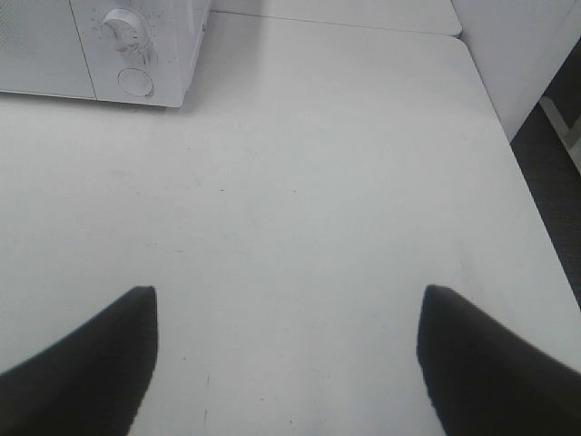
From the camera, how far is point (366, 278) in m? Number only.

0.410

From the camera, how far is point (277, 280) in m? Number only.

0.400

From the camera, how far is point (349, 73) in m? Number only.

0.613

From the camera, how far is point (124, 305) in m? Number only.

0.101

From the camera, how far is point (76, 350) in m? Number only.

0.084

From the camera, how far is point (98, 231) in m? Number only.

0.415

